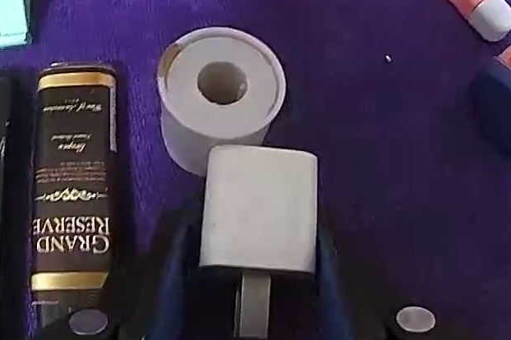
Suppose the white charger block near column 259, row 209 is centered in the frame; which way should the camera turn to center the Grand Reserve bar near column 75, row 176 instead, right or left? left
Would turning the camera right reduce the error in centring the Grand Reserve bar near column 75, row 176? no
